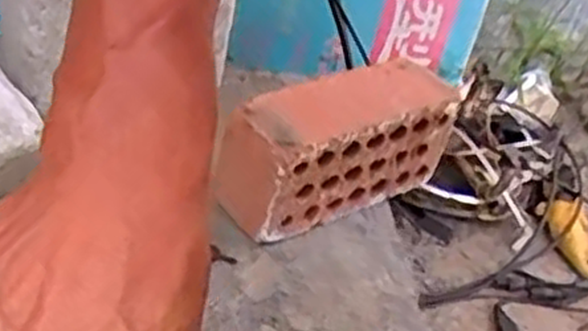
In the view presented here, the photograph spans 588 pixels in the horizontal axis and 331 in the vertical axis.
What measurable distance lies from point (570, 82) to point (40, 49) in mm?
1450

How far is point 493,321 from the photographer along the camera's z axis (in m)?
1.32

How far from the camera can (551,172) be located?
1.57 meters

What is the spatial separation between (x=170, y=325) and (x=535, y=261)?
1.23 m

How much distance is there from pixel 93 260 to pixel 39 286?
2.3 cm

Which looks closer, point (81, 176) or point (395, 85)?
point (81, 176)

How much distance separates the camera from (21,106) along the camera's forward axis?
71.4cm

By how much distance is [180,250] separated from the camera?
11.64 inches

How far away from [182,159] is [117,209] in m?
0.03

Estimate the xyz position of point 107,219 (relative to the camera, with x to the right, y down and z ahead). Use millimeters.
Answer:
(-67, 19, 288)

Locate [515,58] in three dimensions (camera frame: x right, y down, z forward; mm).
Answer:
(458, -219, 1843)

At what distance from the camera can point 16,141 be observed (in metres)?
0.69

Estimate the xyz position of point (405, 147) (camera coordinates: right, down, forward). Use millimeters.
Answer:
(107, -16, 834)

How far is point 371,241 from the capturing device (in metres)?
0.81

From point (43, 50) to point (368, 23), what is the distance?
1.410 ft

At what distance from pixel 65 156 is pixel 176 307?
69 mm

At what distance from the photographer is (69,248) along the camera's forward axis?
11.31 inches

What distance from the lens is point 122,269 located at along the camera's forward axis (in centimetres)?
28.6

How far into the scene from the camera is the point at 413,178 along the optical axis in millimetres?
876
